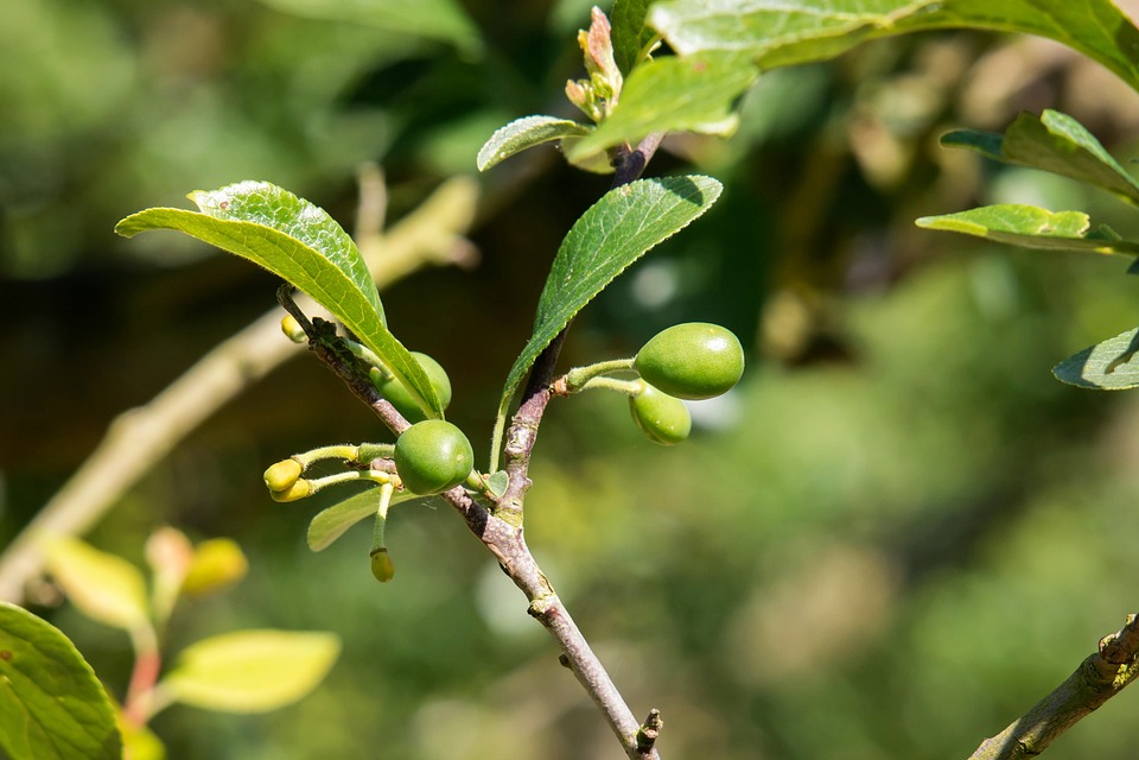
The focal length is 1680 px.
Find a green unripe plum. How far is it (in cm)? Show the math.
Pixel: (692, 360)
Edge pixels: (635, 362), (743, 359)
Apparent size = √((743 − 635)² + (362 − 359)²) = 108 px
Physical size ≈ 1.3 cm
Depth = focal length × physical size ÷ apparent size = 1680 × 1.3 ÷ 108 = 20.2 cm
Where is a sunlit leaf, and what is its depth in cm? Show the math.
Pixel: (296, 260)
Edge pixels: (191, 194), (440, 407)
Apparent size = √((440 − 191)² + (407 − 194)²) = 328 px
Physical size ≈ 3.9 cm
Depth = focal length × physical size ÷ apparent size = 1680 × 3.9 ÷ 328 = 20.0 cm
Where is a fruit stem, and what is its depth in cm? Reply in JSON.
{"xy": [595, 372], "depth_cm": 20.9}
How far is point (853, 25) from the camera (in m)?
0.18
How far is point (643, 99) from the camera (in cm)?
17.7
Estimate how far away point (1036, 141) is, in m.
0.20
